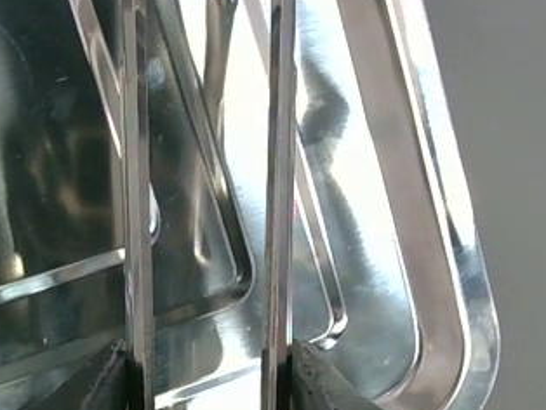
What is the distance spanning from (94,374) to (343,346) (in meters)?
0.100

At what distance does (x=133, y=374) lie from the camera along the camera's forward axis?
13.3 centimetres

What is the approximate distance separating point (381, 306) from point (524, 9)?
0.096m

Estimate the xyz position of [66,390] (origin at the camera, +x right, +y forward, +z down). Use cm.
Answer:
(-3.4, 10.8, 3.1)

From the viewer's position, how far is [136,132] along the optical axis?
184mm

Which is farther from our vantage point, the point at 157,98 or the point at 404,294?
the point at 404,294

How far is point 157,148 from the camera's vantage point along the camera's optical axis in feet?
0.609

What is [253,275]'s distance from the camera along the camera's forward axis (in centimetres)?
19.4

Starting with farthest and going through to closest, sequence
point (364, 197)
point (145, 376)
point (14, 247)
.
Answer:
point (364, 197) > point (14, 247) > point (145, 376)

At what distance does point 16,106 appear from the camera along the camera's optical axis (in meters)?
0.176

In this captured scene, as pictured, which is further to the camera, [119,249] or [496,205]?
[496,205]

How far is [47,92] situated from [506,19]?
132mm

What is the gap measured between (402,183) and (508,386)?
7.5 cm

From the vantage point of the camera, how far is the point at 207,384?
0.193 m

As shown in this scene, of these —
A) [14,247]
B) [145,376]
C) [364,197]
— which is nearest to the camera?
[145,376]

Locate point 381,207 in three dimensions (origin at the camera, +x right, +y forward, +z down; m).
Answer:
(0.031, 0.202, 0.001)

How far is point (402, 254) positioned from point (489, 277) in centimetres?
3.0

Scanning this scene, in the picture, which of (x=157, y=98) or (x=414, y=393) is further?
(x=414, y=393)

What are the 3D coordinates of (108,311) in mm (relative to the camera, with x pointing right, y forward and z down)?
(-46, 185, 30)

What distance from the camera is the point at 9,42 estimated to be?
0.175 metres

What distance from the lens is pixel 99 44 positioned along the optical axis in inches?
7.12

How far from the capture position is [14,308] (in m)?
0.178
